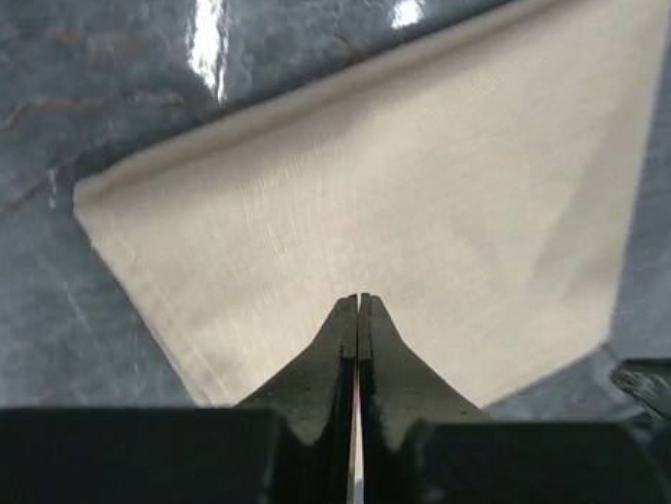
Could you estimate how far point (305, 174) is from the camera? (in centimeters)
Approx. 19.3 centimeters.
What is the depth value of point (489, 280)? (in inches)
Approx. 11.5 inches.
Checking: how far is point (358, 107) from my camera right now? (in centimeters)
Approx. 20.0 centimeters.
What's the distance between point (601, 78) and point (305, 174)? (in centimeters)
Approx. 15.2 centimeters.
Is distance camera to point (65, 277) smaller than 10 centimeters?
No.
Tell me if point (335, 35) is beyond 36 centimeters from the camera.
No.
